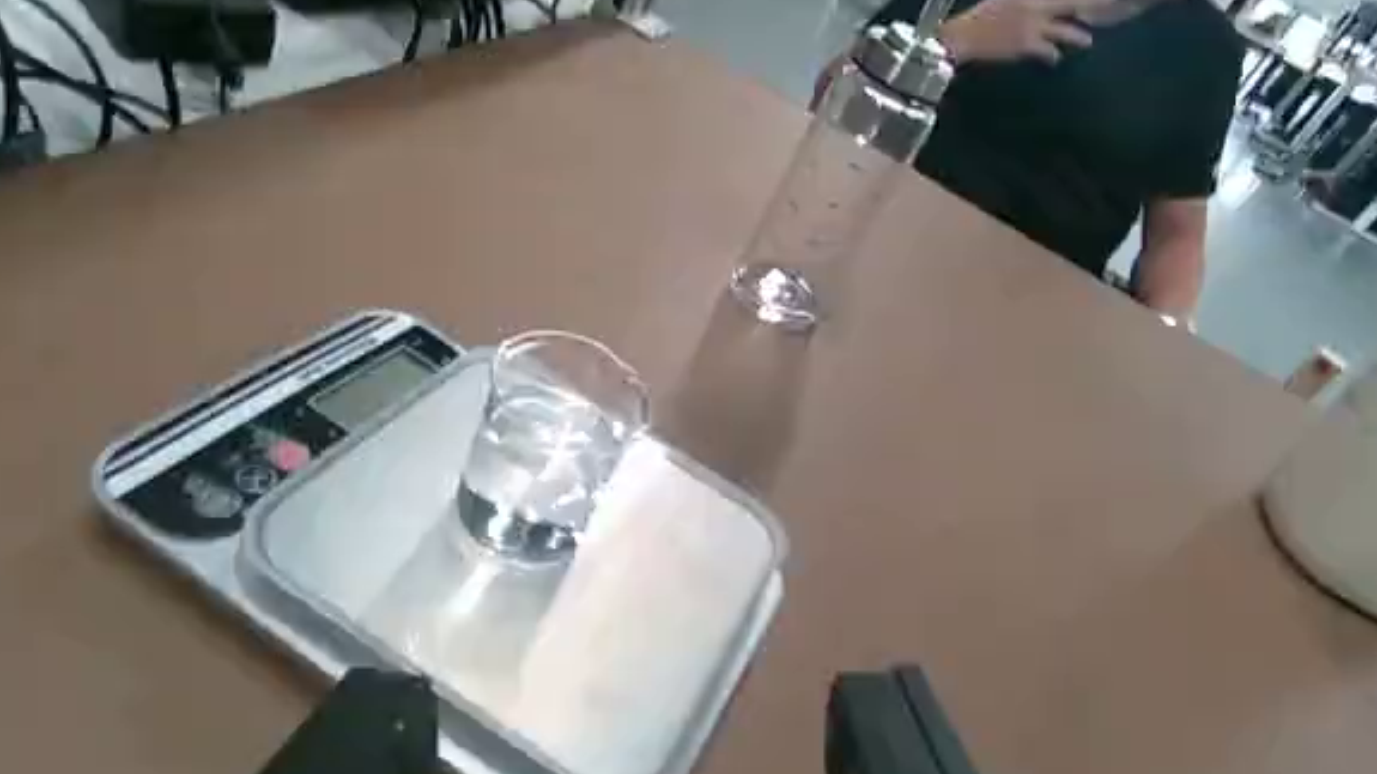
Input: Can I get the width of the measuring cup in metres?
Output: 0.043 metres
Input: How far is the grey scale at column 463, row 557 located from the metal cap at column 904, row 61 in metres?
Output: 0.327 metres
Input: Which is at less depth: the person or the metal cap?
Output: the metal cap
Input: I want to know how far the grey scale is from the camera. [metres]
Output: 0.298 metres
